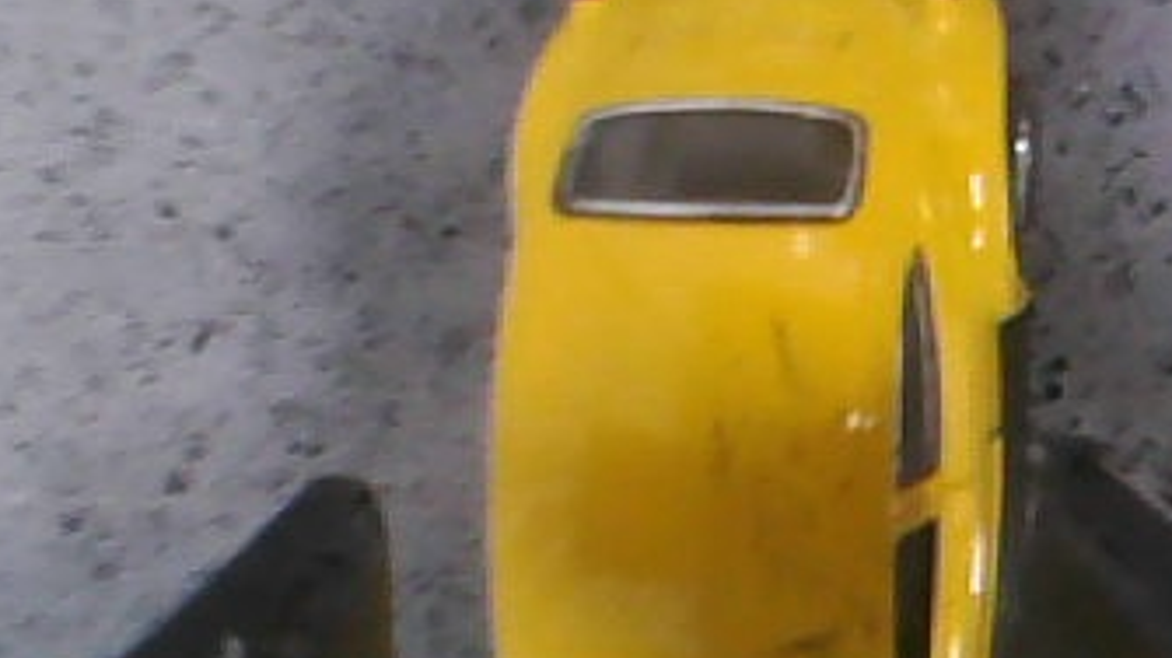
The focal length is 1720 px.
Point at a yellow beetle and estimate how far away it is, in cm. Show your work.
Pixel: (757, 537)
Opposite edges: (491, 487), (1005, 490)
Apparent span = √((1005 - 491)² + (490 - 487)²) = 514 px
Physical span ≈ 3.8 cm
Distance = focal length × physical span / apparent span = 1720 × 3.8 / 514 = 12.7 cm
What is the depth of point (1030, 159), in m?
0.156
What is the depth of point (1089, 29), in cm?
15.6
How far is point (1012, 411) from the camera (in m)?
0.141
